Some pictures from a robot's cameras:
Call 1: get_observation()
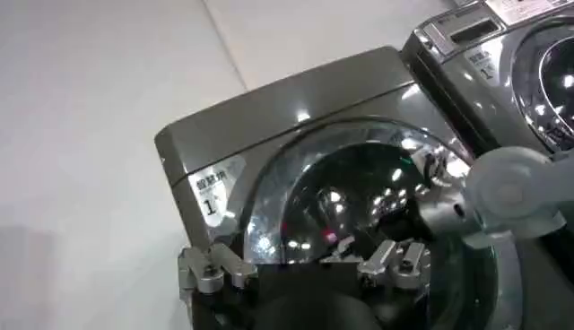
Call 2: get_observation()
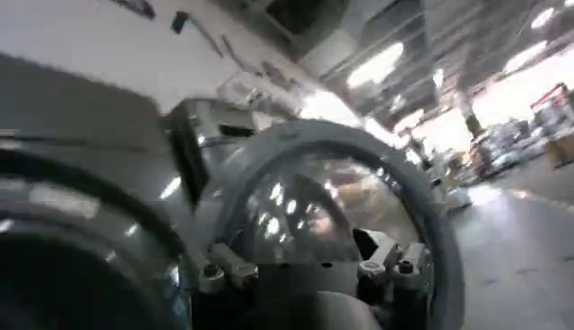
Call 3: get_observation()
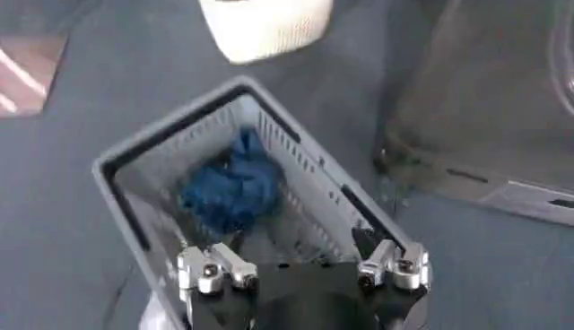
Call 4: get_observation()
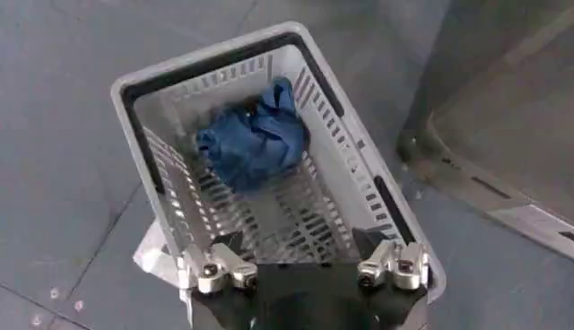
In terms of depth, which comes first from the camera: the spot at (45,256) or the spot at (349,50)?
the spot at (45,256)
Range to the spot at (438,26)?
56.5 cm
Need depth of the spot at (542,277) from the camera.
43.7 cm
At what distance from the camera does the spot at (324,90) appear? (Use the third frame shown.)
63.9 cm
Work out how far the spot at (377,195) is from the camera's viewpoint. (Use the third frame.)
49.5 cm
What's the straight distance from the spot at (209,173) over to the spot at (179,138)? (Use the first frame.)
10.8 cm
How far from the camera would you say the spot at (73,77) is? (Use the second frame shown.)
51.2 cm
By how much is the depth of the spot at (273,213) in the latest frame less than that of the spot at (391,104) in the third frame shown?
16.8 cm
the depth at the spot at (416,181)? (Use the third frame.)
48.0 cm
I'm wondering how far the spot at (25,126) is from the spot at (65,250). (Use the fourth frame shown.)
21.4 cm
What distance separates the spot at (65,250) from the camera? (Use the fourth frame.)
41.3 cm
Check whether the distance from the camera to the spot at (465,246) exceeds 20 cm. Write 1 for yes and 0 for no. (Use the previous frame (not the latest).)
1
